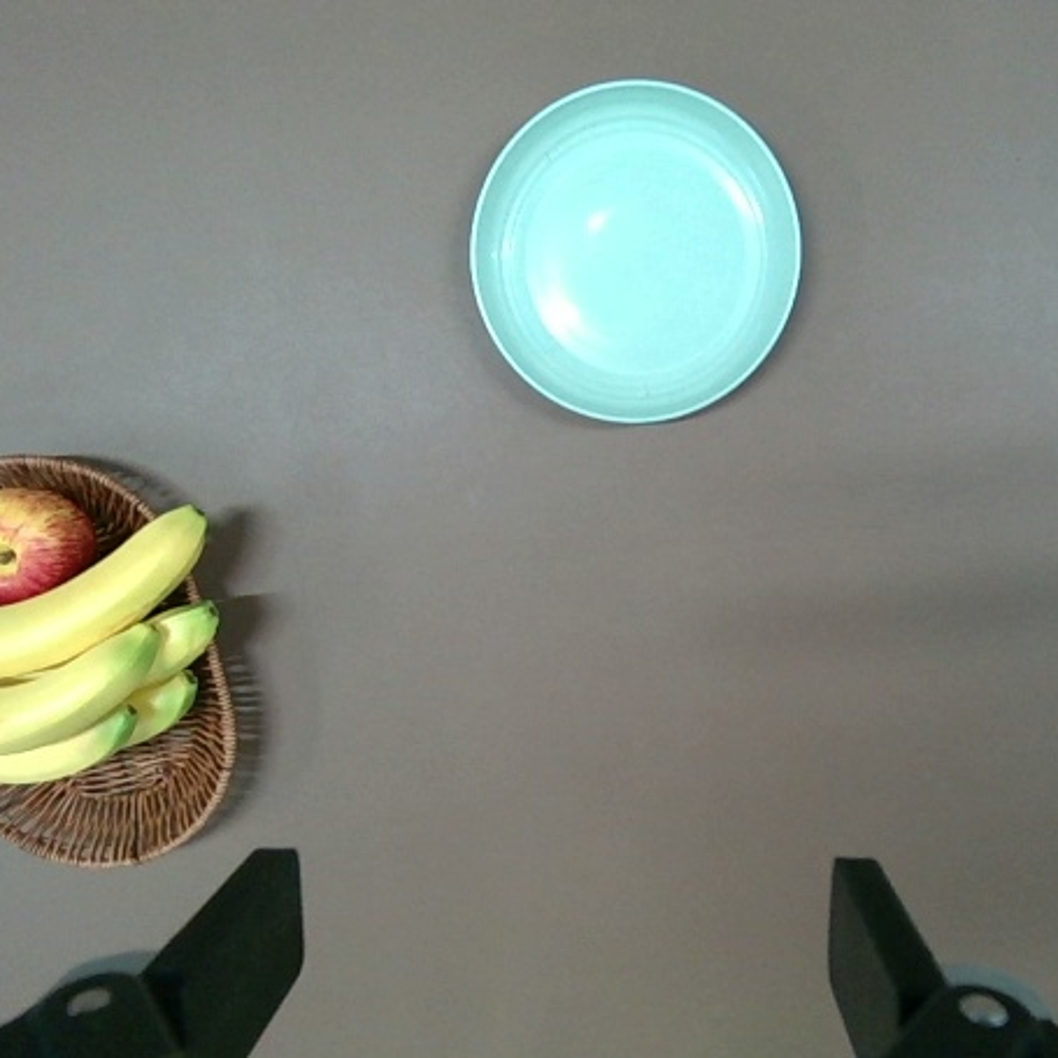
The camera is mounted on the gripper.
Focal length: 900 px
Any idea how wide the plate at (633, 226) is?
(a) 55.6 cm
(b) 33.3 cm
(c) 11.9 cm
(d) 19.9 cm
(d)
